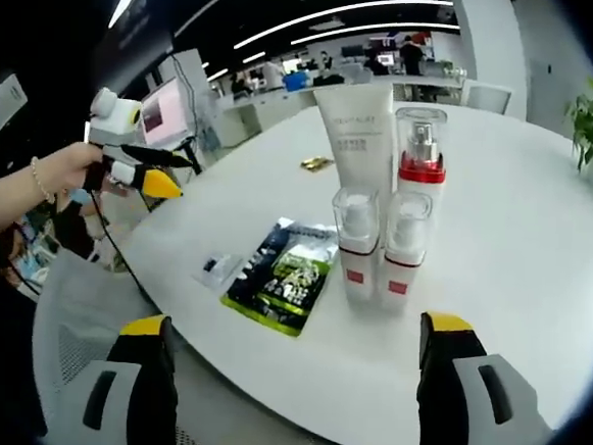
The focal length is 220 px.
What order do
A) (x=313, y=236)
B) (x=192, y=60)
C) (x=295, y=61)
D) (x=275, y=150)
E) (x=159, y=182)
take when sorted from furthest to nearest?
(x=295, y=61) > (x=192, y=60) > (x=275, y=150) > (x=313, y=236) > (x=159, y=182)

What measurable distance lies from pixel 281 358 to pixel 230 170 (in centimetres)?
55.3

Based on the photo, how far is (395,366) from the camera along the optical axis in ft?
0.468

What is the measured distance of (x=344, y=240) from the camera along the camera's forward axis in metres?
0.153

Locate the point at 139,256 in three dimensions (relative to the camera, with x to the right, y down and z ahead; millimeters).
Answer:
(-357, 78, 395)

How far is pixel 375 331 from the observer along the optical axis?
0.176 metres

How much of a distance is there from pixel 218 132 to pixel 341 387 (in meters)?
3.992

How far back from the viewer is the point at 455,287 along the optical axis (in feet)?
0.582

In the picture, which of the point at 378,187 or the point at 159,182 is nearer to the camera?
the point at 378,187

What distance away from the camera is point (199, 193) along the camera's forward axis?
0.557 m

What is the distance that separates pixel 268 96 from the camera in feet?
9.249

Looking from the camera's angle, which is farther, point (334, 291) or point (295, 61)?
point (295, 61)

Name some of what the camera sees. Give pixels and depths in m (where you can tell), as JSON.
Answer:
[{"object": "tube", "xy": [357, 145], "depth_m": 0.157}, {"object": "white table", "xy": [544, 273]}, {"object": "dark packet", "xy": [284, 275], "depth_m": 0.256}, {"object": "pump bottle", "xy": [419, 160], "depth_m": 0.133}]

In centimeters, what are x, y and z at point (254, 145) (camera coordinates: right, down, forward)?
(-15.6, -28.8, 76.4)

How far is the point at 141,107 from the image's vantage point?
0.716ft

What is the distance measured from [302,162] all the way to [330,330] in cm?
40.4

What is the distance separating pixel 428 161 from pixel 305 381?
20.6 cm

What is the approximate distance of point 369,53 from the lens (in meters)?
3.443
